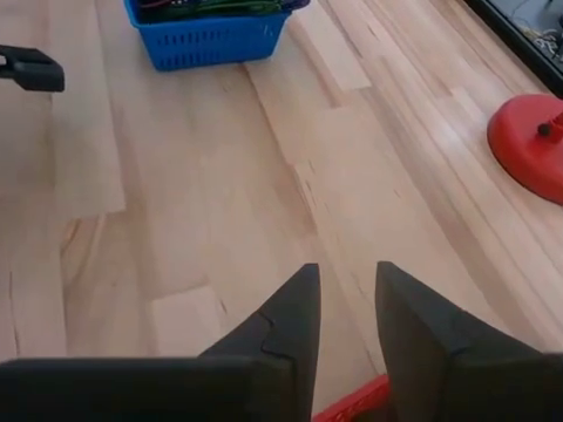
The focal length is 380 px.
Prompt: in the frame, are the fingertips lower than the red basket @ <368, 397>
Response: no

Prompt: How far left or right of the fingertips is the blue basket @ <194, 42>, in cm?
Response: 12.7cm to the left

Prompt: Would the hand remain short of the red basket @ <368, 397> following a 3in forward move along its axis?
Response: no

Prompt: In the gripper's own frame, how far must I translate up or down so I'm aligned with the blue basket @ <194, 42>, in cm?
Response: 8.1cm up

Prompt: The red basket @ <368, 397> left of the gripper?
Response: no

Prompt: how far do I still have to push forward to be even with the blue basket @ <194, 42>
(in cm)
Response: 29.8cm

